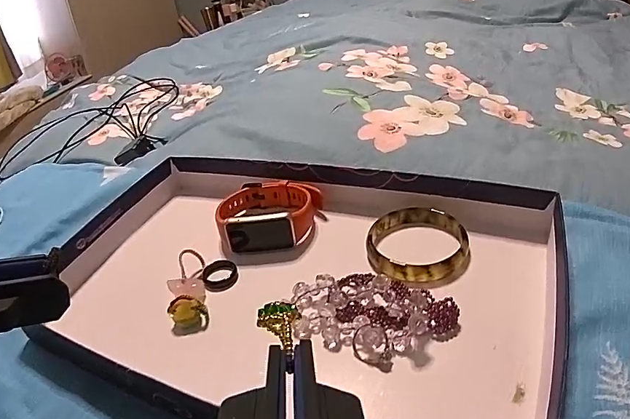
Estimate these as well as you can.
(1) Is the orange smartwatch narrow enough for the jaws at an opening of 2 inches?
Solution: no
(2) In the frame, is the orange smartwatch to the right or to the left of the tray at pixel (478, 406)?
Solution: left
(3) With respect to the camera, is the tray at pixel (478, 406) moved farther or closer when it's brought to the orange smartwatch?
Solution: farther
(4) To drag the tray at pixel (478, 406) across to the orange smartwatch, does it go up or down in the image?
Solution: up
